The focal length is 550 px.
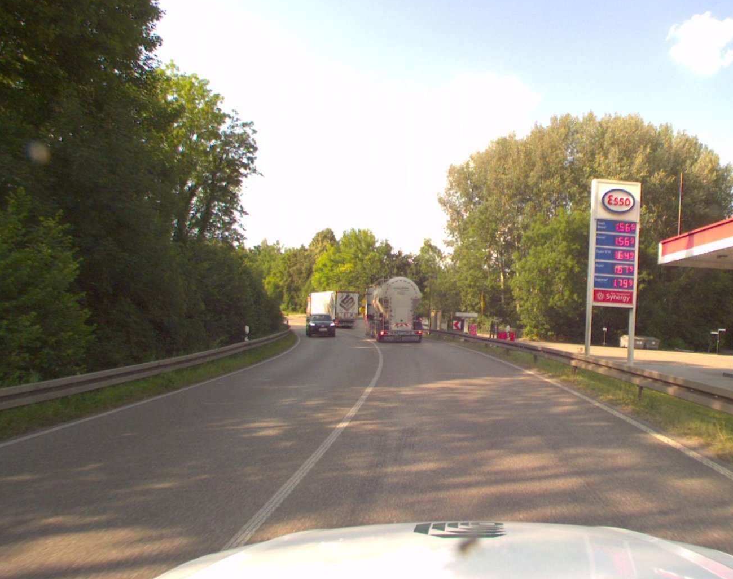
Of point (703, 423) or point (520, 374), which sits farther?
point (520, 374)

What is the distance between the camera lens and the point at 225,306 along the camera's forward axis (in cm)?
2289

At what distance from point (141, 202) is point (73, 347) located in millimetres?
5205

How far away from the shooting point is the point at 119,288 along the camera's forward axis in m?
17.9

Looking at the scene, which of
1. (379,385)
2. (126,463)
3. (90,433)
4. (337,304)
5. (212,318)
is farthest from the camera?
(337,304)

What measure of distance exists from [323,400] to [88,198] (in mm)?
9331

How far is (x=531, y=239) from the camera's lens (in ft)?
199

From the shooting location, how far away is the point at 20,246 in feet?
43.1

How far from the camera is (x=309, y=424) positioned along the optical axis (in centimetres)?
803

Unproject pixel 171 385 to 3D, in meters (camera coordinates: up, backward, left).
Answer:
(-2.15, -13.06, 4.24)

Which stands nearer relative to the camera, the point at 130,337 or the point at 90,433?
the point at 90,433

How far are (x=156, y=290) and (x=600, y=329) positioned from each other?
5401 cm

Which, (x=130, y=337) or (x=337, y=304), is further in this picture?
(x=337, y=304)

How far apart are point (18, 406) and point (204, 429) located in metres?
2.96

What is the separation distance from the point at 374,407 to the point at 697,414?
5.35 metres

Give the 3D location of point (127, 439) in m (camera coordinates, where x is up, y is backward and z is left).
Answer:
(-1.95, -7.65, 3.03)

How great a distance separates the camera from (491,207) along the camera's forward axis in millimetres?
70435

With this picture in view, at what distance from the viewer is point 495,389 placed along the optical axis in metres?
11.3

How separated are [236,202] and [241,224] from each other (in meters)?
2.46

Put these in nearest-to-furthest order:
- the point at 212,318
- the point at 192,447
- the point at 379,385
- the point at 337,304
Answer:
the point at 192,447 < the point at 379,385 < the point at 212,318 < the point at 337,304

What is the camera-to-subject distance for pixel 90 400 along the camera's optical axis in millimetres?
10451

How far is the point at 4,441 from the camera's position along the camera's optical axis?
25.8ft

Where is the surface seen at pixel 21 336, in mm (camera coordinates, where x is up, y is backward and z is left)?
(-784, -9962, 5517)
